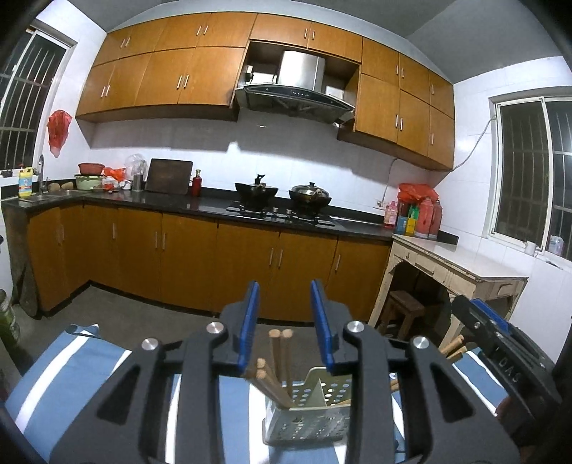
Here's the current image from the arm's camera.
Prompt: how far the point at <135, 290> from the perforated metal utensil holder seen at <307, 418>
Response: 166 cm

Prompt: The point at <135, 290> is how far from the camera?
Response: 134 cm

Prompt: Can you tell how far the perforated metal utensil holder seen at <307, 418> is from the camera?
Response: 19 cm

Prompt: How far into the scene is the point at <356, 358>, counting from the camera?
Response: 7 cm

Prompt: Along the viewing direction, how far away is the point at <297, 287>?
Response: 146 cm

